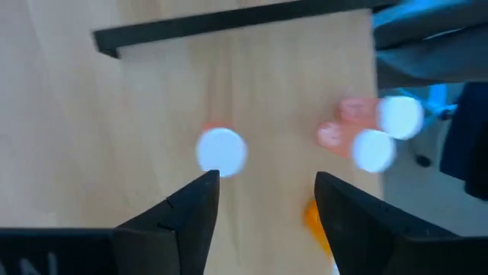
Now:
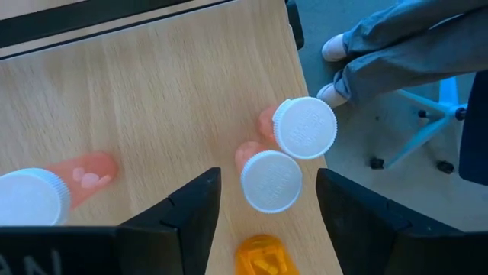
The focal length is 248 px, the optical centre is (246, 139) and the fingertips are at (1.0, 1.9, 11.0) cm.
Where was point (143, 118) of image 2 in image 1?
[253, 97]
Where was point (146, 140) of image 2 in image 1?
[253, 115]
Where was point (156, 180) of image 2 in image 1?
[257, 146]
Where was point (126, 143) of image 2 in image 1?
[238, 115]
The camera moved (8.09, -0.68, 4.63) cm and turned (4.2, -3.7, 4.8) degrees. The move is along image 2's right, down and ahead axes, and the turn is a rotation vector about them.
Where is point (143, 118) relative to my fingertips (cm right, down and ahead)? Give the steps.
Same point in image 1: (253, 97)
Lens distortion: small
With the camera's turn undone = (253, 97) rotated by (-4.2, 3.7, -4.8) degrees = (266, 114)
Disparity in x = 266 - 143 = 123 px
Pixels from centre = 266 - 246 = 20 px
Depth = (focal length · move right - pixels from centre · move ahead) / disparity = (248 · 8.09 - 20 · 4.63) / 123 = (2006.32 - 92.6) / 123 = 1913.72 / 123 = 15.6 cm
Right of the camera = (x - centre x) · depth / focal length = (143 - 246) · 15.6 / 248 = -6.5 cm
Down from the camera = (y - centre y) · depth / focal length = (118 - 139) · 15.6 / 248 = -1.3 cm
From the fingertips = (right, down, depth) - fingertips = (-6.5, -1.3, 15.6) - (1.0, 1.9, 11.0) = (-7.5, -3.2, 4.6) cm
Between the fingers? no
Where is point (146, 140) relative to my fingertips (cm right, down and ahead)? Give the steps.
Same point in image 1: (253, 115)
Lens distortion: small
With the camera's turn undone = (253, 115) rotated by (-4.2, 3.7, -4.8) degrees = (268, 132)
Disparity in x = 268 - 146 = 122 px
Pixels from centre = 268 - 246 = 22 px
Depth = (focal length · move right - pixels from centre · move ahead) / disparity = (248 · 8.09 - 22 · 4.63) / 122 = (2006.32 - 101.86) / 122 = 1904.46 / 122 = 15.6 cm
Right of the camera = (x - centre x) · depth / focal length = (146 - 246) · 15.6 / 248 = -6.3 cm
Down from the camera = (y - centre y) · depth / focal length = (140 - 139) · 15.6 / 248 = 0.1 cm
From the fingertips = (right, down, depth) - fingertips = (-6.3, 0.1, 15.6) - (1.0, 1.9, 11.0) = (-7.3, -1.8, 4.6) cm
Between the fingers? no
